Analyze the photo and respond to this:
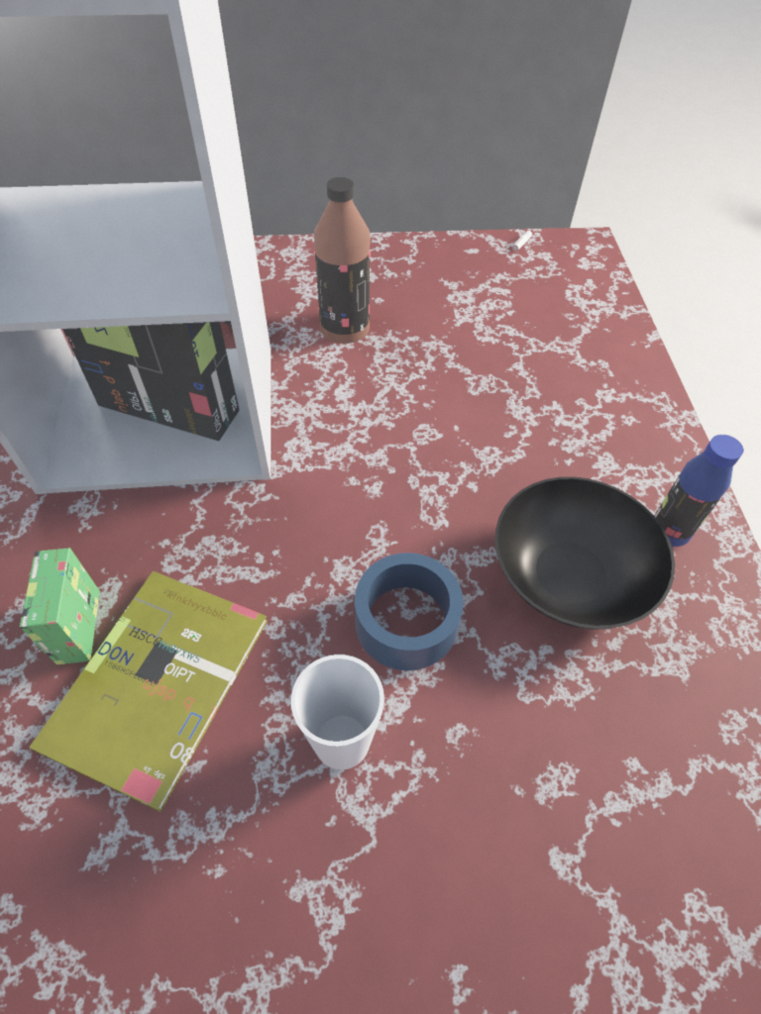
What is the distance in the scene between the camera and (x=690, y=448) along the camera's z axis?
0.794 m

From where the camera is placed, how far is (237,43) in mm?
980

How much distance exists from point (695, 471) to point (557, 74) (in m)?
0.763

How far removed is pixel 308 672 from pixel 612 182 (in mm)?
2551

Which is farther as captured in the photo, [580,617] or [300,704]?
[580,617]

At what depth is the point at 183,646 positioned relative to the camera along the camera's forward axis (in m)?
0.628

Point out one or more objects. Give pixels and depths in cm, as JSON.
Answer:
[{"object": "box", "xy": [60, 606], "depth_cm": 57.1}, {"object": "bottle", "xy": [342, 266], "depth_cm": 79.3}]

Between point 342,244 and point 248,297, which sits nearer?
point 248,297

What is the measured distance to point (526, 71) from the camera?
1039 mm

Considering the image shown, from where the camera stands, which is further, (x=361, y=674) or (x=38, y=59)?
(x=38, y=59)

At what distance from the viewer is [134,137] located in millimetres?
1077

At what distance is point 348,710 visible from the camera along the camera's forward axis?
1.933ft

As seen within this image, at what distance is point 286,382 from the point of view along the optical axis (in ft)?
2.774

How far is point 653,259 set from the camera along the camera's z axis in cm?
221.1

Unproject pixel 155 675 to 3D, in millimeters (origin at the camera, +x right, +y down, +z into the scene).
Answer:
(-206, 154, 611)

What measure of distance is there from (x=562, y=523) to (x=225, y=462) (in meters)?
0.379

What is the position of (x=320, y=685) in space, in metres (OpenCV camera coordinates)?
(-0.049, 0.145, 0.543)

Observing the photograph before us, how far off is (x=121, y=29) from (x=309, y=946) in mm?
1155
